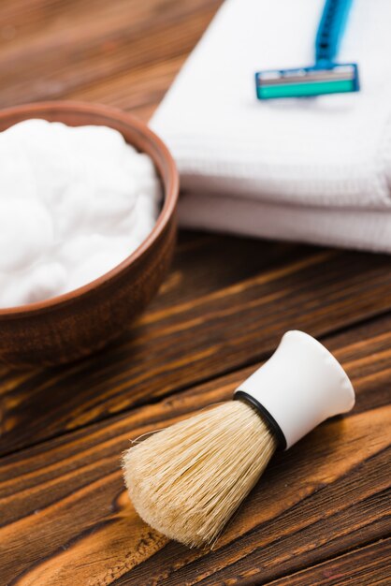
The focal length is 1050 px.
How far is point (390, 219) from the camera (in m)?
0.440
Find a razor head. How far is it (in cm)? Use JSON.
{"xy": [307, 81], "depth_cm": 45.2}
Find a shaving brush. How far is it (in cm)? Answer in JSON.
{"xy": [234, 441], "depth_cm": 38.0}
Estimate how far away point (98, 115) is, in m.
0.446
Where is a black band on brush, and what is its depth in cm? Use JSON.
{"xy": [265, 416], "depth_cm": 38.3}
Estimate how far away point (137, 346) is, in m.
0.445
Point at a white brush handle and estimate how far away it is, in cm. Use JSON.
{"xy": [298, 387], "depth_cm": 38.2}
